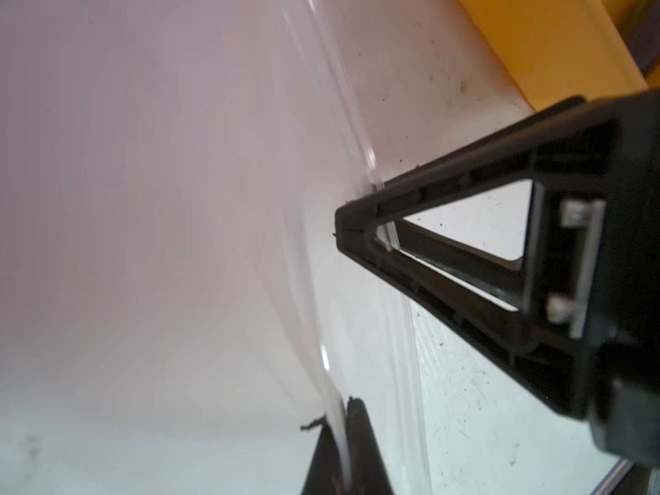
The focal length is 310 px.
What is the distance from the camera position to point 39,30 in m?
0.13

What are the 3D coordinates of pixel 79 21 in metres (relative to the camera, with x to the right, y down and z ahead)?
(-0.108, -0.091, 0.136)

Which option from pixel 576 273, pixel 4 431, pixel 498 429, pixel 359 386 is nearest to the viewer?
pixel 576 273

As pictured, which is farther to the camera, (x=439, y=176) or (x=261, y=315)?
(x=261, y=315)

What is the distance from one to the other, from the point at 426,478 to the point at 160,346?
17.6cm

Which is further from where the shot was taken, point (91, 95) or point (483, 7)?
point (483, 7)

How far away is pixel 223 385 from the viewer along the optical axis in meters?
0.16

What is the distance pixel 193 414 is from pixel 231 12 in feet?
0.61

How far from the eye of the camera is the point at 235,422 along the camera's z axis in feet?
0.53

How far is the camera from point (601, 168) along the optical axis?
62mm

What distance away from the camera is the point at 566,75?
181mm

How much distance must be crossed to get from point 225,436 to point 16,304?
4.07 inches

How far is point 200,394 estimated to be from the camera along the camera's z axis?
15.4 centimetres

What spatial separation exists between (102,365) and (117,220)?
0.06 meters

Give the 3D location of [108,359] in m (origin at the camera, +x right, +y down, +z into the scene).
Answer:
(-0.097, 0.046, 0.142)

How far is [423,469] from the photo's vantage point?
0.20 metres

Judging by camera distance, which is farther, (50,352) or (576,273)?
(50,352)

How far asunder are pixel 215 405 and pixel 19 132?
138mm

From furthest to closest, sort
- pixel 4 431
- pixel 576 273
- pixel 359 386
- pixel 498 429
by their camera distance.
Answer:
pixel 498 429 > pixel 359 386 > pixel 4 431 > pixel 576 273

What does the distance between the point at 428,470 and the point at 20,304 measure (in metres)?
0.23

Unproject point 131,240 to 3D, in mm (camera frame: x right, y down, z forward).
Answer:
(-89, -3, 144)

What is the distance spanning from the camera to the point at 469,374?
0.21 metres

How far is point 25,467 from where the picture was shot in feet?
0.44
